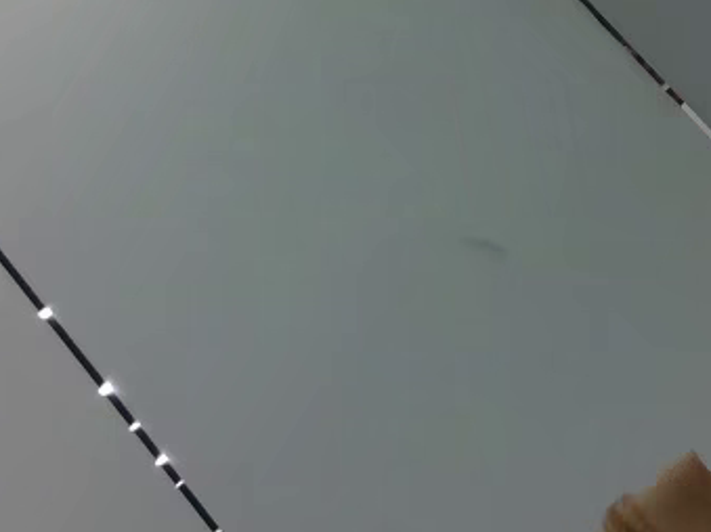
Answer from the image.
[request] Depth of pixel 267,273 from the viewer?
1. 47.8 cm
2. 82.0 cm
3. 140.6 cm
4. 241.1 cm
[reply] 2
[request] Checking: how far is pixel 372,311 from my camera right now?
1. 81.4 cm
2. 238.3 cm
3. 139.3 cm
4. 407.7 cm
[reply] 1
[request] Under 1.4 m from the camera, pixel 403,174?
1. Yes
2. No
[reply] 1
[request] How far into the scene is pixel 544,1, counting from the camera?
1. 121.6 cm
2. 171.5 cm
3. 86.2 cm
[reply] 3
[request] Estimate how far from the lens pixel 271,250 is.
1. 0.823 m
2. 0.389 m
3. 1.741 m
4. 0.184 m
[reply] 1
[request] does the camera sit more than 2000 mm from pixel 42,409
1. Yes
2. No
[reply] 2
